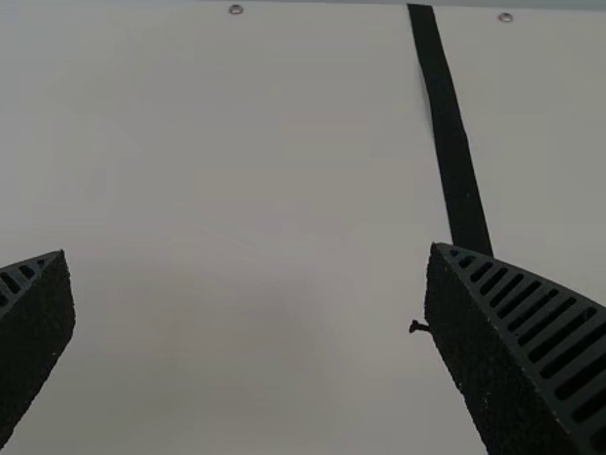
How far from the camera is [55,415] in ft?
0.864

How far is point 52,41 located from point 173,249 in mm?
272

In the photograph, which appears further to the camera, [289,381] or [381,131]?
[381,131]

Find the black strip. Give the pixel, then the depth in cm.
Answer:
(447, 118), 42.3 cm

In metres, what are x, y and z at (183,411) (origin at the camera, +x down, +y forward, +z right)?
(0.094, 0.268, -0.061)

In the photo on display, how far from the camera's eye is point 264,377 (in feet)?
0.923

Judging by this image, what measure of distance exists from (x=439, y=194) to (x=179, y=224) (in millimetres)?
175

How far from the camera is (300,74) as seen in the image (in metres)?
0.457

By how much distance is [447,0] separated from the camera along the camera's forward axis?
1.891ft

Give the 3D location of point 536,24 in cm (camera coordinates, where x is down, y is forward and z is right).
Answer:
(-18.7, 51.8, 21.5)

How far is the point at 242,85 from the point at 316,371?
256mm

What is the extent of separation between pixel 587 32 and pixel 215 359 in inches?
17.89

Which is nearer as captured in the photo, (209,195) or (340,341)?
(340,341)

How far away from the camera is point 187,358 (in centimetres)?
28.7

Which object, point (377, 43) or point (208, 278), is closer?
point (208, 278)

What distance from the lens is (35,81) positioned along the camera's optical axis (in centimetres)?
44.5

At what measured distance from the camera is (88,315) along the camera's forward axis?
0.302 meters

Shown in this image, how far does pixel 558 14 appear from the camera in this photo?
0.531 m
